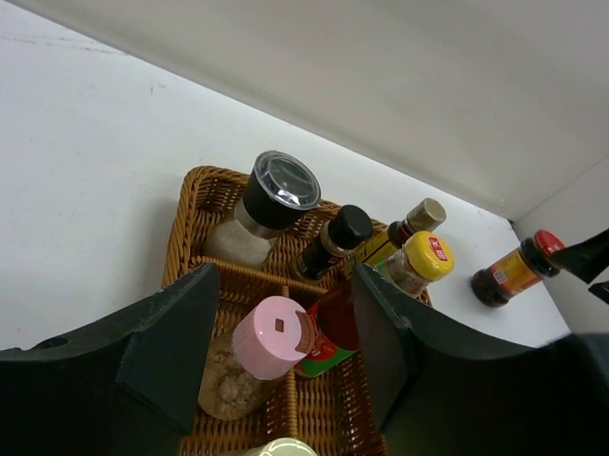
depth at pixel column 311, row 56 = 61 cm.
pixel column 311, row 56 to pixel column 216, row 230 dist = 37 cm.
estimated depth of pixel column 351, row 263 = 45 cm.
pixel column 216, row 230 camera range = 37 cm.
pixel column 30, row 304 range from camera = 29 cm.
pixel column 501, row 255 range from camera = 77 cm.
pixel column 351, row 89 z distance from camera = 66 cm.
